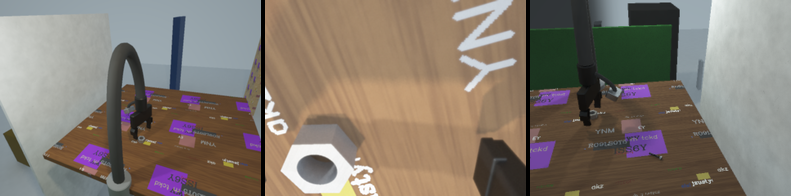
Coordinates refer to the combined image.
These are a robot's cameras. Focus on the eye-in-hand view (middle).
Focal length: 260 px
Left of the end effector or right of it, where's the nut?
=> left
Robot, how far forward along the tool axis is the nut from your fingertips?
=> 0.018 meters
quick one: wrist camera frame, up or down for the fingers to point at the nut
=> down
